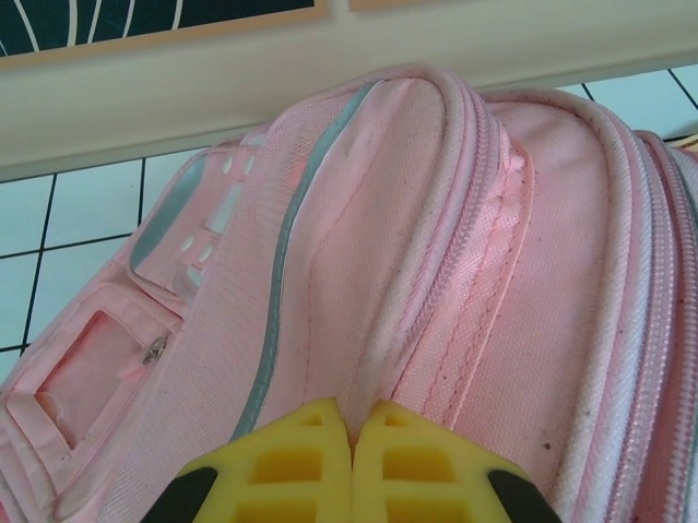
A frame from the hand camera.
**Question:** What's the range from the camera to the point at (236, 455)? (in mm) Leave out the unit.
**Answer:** 68

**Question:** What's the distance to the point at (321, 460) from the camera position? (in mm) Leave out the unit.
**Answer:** 69

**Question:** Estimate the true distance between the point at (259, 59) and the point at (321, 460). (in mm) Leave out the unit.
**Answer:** 446

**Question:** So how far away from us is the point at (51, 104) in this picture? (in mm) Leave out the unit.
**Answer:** 440

